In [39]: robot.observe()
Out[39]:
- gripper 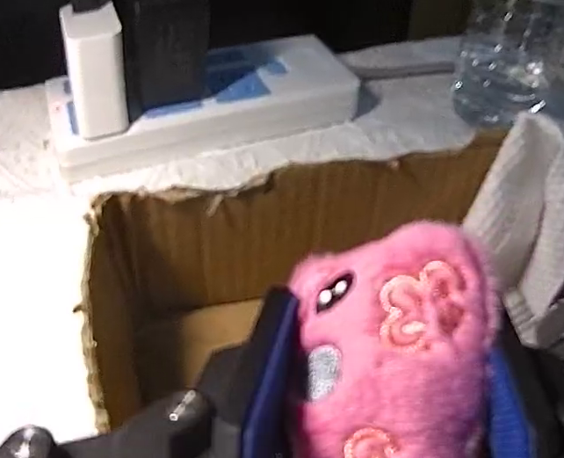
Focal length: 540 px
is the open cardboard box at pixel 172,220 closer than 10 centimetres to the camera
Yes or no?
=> No.
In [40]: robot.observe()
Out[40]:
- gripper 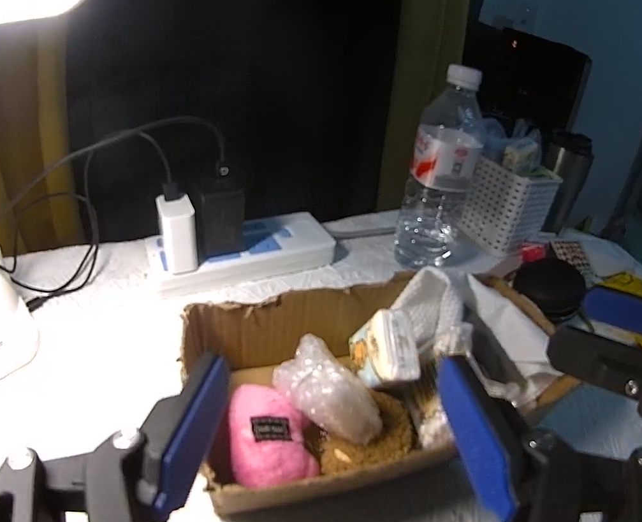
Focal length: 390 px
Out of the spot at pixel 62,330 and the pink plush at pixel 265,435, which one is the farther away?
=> The spot at pixel 62,330.
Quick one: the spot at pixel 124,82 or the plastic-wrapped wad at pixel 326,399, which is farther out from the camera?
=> The spot at pixel 124,82.
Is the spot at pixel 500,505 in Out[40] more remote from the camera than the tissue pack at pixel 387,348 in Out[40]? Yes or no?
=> No.
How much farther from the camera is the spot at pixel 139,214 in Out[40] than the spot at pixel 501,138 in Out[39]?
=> 53.4 centimetres.
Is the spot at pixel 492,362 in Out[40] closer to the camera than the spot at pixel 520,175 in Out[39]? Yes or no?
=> No.
